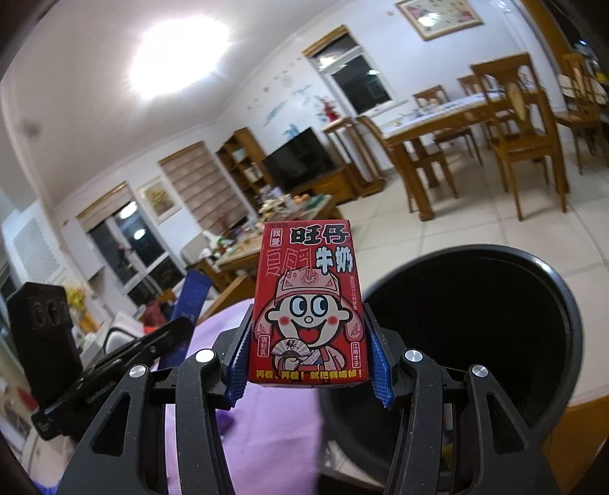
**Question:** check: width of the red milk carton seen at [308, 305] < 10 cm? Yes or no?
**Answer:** Yes

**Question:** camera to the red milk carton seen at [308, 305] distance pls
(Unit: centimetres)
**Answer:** 10.4

